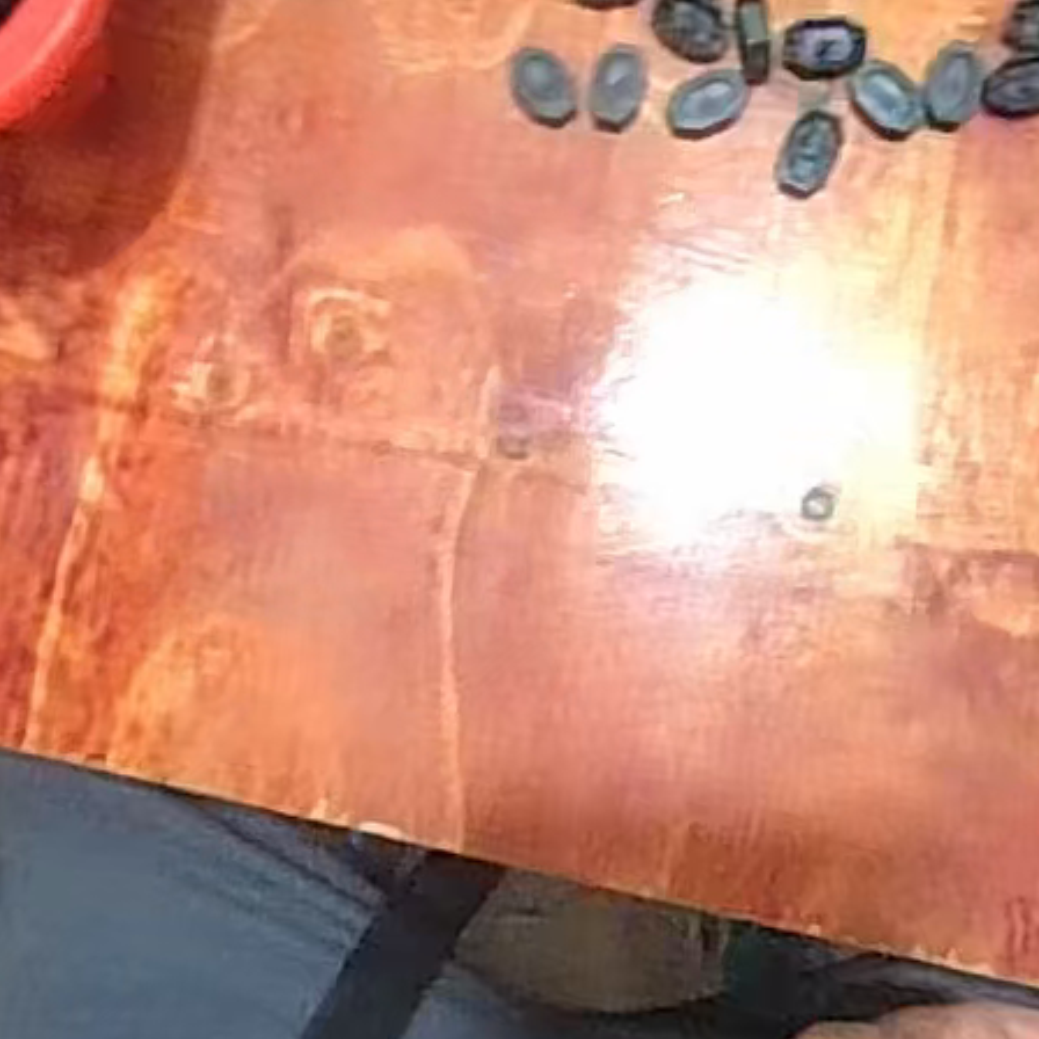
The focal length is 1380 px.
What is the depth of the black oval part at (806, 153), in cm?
36.1
